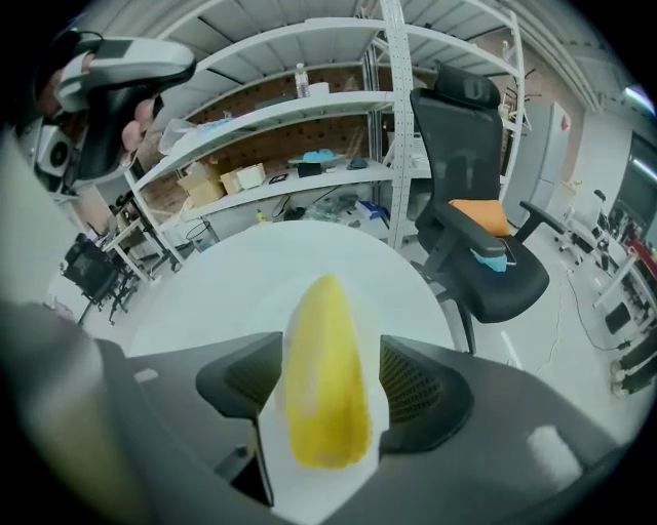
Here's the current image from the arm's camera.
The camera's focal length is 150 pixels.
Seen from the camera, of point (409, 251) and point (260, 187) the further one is point (409, 251).
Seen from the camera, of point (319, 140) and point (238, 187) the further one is point (319, 140).
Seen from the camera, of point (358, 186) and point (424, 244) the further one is point (358, 186).
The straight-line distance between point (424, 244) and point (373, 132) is 107 cm.
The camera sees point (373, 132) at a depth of 102 cm.
